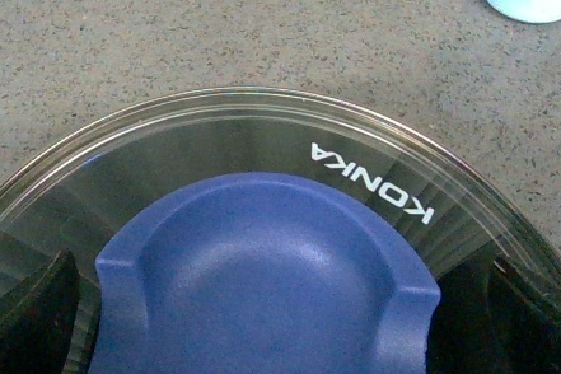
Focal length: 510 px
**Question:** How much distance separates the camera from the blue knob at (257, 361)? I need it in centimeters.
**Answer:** approx. 8.1 cm

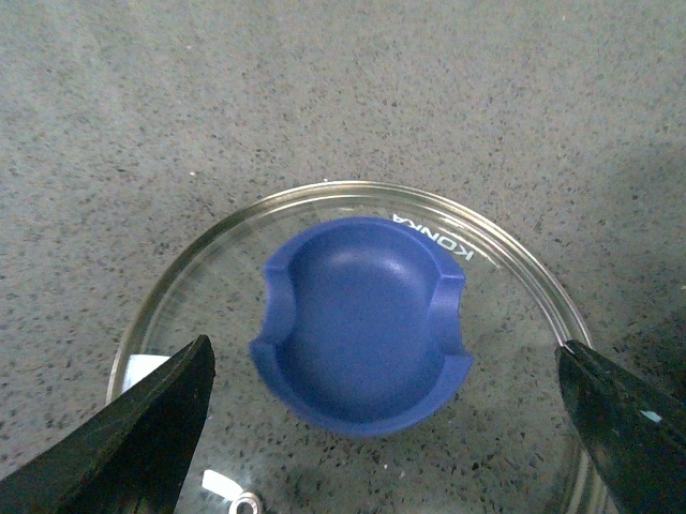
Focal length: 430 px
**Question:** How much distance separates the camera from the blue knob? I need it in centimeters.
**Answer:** approx. 11.3 cm

